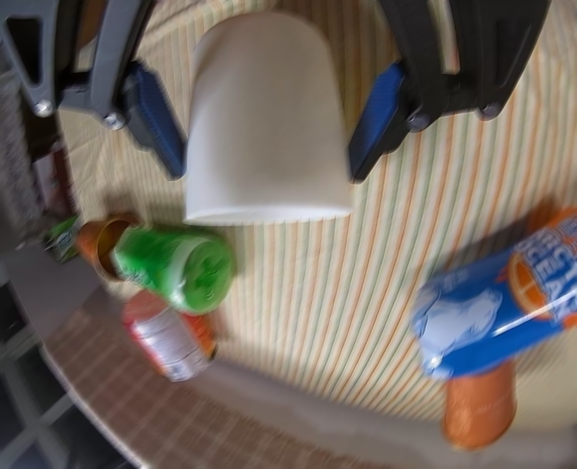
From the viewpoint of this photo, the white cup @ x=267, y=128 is 0.083 m away.
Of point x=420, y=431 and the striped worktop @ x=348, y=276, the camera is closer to the striped worktop @ x=348, y=276.
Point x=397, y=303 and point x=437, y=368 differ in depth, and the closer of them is point x=437, y=368.
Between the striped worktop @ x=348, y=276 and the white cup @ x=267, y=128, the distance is 0.135 m.
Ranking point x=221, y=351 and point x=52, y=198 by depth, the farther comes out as point x=52, y=198.
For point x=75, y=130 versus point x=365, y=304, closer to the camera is point x=365, y=304.
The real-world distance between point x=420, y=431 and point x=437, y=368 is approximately 0.211 m.
